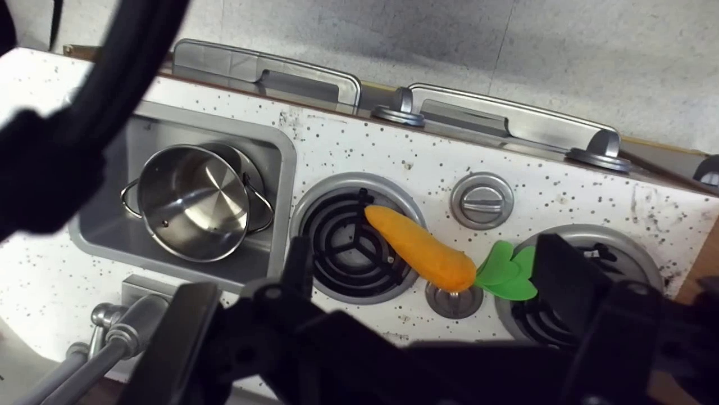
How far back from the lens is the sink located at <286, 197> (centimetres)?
40.7
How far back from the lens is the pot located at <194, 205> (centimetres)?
46.5
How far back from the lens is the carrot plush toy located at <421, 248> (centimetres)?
35.0
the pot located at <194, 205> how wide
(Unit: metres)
0.124
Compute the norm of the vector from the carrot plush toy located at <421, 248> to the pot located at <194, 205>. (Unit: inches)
10.5
